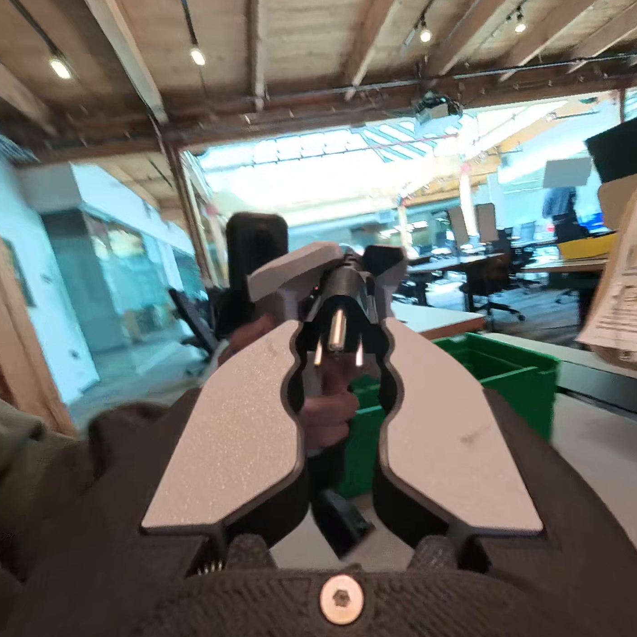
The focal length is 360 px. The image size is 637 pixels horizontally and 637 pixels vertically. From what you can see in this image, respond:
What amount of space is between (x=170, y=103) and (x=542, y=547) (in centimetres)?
591.5

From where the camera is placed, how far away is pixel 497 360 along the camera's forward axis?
1.673ft

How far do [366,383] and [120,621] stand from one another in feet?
1.78

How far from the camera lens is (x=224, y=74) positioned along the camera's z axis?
4.68 meters

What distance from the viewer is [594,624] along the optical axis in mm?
45

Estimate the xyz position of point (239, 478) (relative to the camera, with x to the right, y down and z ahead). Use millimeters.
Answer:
(-15, 32, 69)

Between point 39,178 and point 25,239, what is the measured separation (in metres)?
0.85

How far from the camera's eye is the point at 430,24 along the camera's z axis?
449.0 centimetres

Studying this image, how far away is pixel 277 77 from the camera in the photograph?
492.1cm

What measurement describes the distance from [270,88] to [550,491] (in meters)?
5.89

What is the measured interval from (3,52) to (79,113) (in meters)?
1.04

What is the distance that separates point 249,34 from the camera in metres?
4.12

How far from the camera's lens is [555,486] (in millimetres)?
64

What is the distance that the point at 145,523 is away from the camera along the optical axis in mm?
63

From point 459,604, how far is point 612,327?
0.46 metres

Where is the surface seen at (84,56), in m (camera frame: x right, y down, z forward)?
(-2.273, -2.547, 4.025)

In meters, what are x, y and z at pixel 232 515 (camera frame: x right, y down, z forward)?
(-0.015, 0.035, 0.063)

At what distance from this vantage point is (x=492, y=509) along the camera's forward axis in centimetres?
6.1
